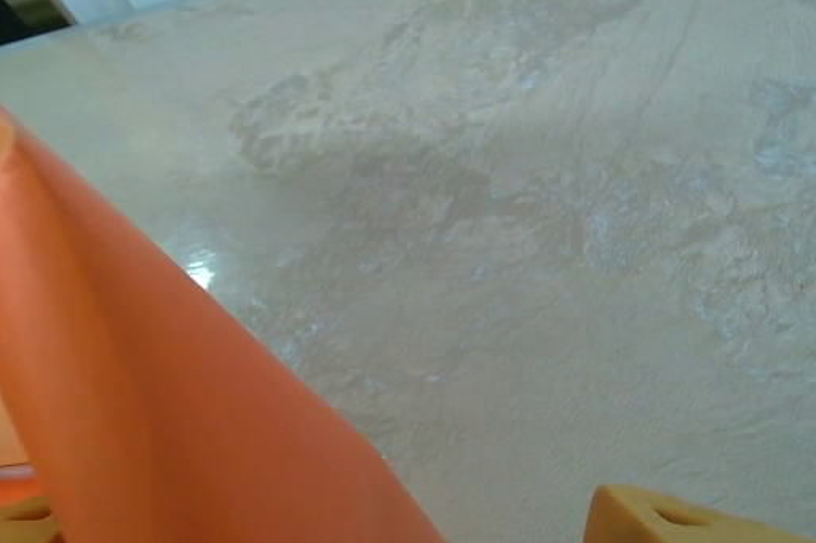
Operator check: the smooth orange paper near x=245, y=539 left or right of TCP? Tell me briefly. Left, I think.
